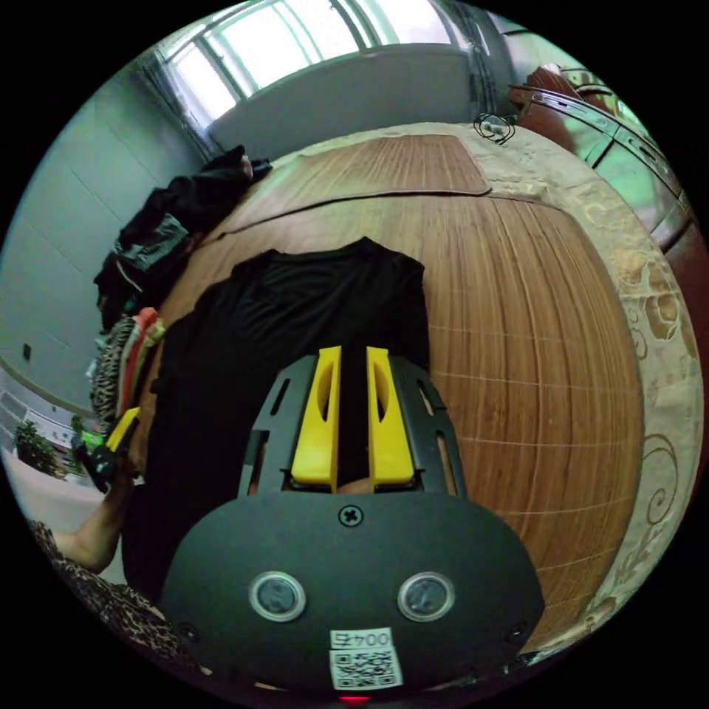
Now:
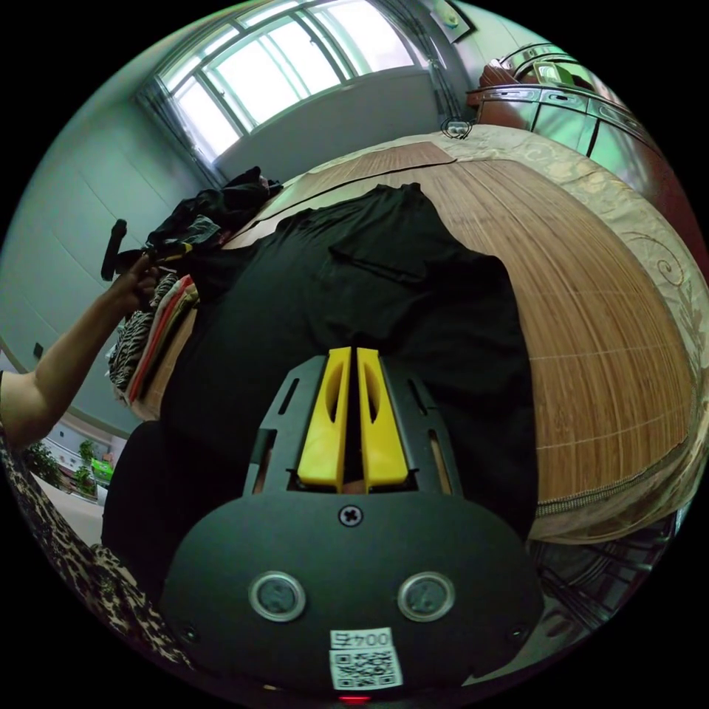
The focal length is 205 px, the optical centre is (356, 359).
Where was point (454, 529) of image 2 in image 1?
on the gripper
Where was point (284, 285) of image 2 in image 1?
[228, 429]
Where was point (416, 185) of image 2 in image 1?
[419, 274]
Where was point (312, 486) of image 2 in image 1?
on the gripper
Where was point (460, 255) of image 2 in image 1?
hidden
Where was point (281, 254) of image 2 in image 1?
[228, 346]
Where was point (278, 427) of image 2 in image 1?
on the gripper
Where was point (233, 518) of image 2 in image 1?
on the gripper
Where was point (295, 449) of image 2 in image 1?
on the gripper
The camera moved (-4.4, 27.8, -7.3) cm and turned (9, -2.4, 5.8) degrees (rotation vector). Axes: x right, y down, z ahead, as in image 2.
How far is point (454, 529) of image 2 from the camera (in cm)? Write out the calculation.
Same point in image 1: it moves with the camera, so can't triangulate
Estimated depth ~ 3.9 cm
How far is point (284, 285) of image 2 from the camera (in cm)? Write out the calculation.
Same point in image 1: (228, 429)
Lens distortion: too large to triangulate
Estimated depth ~ 31.2 cm
